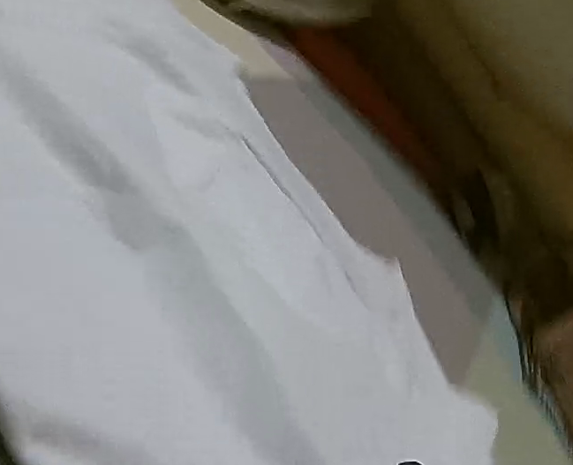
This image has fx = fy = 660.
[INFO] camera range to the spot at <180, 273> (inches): 9.3
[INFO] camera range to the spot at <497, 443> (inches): 15.9
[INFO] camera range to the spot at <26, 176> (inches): 8.4
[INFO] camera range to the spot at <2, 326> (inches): 6.6
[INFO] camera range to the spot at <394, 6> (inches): 26.9
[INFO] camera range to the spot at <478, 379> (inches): 17.1
